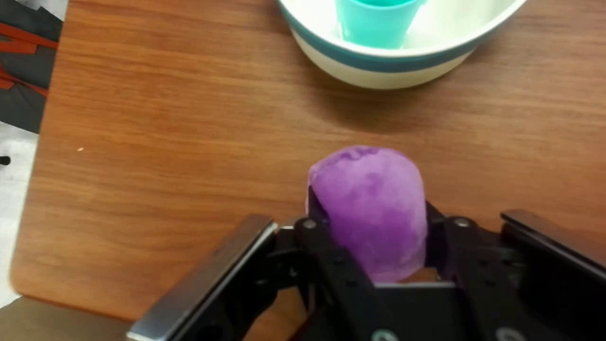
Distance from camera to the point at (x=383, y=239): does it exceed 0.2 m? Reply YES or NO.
NO
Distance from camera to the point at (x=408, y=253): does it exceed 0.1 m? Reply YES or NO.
YES
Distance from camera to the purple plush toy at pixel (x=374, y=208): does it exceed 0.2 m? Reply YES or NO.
NO
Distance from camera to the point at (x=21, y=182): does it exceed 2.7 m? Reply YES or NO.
NO
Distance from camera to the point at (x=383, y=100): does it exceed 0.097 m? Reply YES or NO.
YES
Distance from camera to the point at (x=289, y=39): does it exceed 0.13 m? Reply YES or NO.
YES
